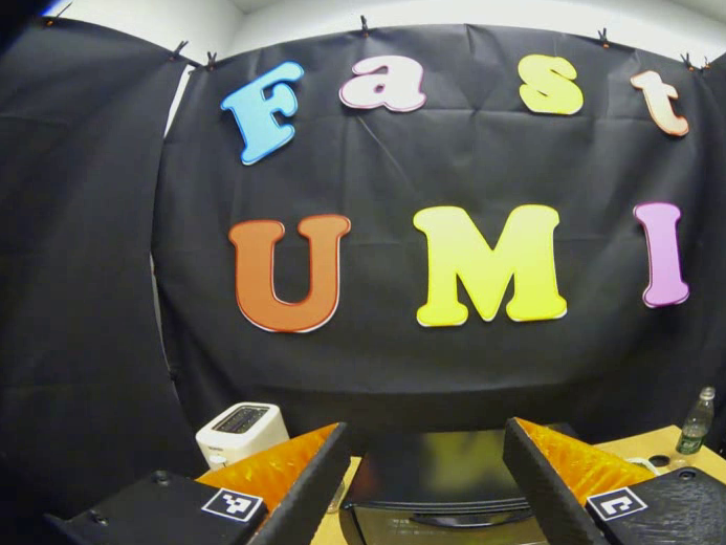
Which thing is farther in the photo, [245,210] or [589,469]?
[245,210]

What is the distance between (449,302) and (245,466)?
0.614 meters

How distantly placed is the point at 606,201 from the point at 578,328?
34.0 cm

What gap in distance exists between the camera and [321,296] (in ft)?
2.356

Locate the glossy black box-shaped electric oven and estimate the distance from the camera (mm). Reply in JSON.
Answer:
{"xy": [441, 500], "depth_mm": 274}

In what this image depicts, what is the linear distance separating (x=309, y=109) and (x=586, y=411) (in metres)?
1.059

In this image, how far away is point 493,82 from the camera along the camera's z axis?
664 mm

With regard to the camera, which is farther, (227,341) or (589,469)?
(227,341)

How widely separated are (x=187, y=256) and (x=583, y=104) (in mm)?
1094

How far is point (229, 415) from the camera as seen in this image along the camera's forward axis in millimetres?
585

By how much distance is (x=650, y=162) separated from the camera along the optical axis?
1.832 ft

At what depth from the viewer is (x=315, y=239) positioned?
0.730m

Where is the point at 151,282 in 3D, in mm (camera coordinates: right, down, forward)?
(-556, 22, 741)

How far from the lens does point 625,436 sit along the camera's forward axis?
534 mm

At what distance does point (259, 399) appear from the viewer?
723mm

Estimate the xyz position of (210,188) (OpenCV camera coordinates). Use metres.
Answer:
(-0.409, -0.246, 0.786)

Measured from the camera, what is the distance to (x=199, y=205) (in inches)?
30.65
